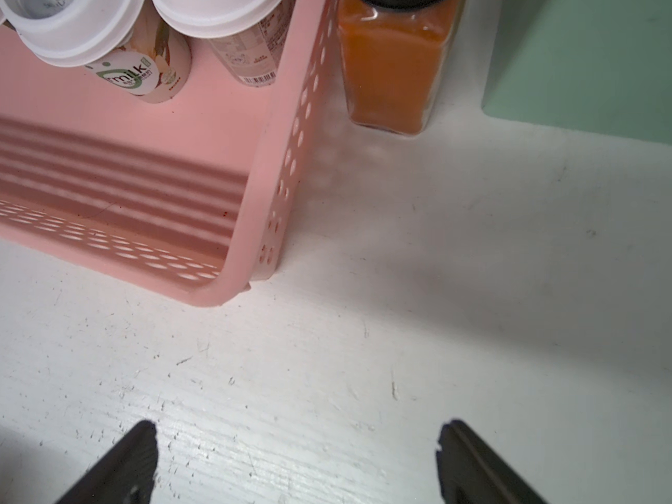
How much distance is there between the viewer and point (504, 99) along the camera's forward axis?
0.180 m

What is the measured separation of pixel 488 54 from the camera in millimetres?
202

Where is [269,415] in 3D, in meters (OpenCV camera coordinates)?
(-0.038, 0.084, 0.194)

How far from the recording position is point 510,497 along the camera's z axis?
0.074 metres

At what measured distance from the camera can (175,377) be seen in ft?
0.654

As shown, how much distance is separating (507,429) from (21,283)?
0.302 m

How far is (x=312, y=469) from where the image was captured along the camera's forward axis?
0.624ft

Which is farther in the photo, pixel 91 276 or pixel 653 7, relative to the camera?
pixel 91 276

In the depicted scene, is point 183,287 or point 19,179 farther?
point 19,179

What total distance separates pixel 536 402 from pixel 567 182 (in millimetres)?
104

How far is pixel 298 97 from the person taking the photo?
0.121 meters

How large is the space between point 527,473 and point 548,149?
0.151 metres

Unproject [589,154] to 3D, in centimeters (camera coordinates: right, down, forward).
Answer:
(12.8, -4.7, 19.4)

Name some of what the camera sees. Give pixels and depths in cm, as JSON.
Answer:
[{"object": "black-capped orange spice jar", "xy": [395, 54], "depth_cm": 13.4}]

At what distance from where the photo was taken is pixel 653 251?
18.8cm

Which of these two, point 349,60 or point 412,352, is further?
point 412,352

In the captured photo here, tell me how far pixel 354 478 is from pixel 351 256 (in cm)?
10.8

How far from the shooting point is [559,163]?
7.66 inches
